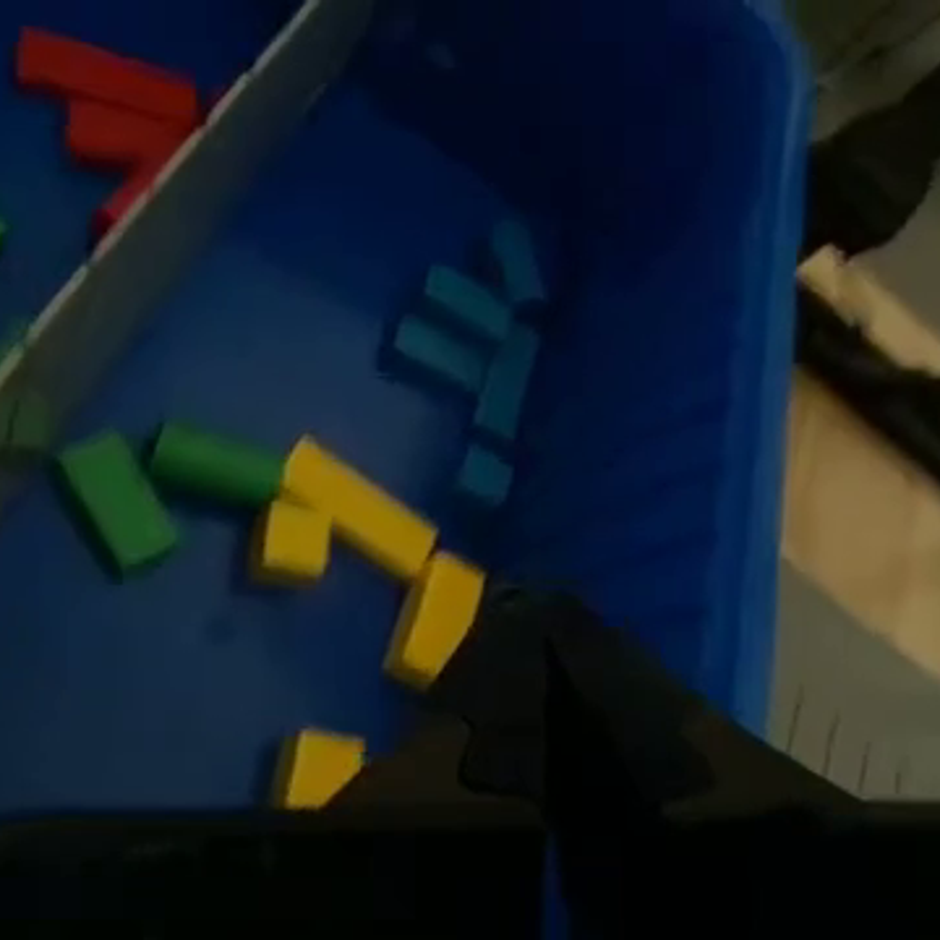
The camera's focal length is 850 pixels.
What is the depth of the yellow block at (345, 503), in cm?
43.2
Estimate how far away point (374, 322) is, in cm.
49.4
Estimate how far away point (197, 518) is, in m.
0.402
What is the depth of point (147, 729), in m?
0.358
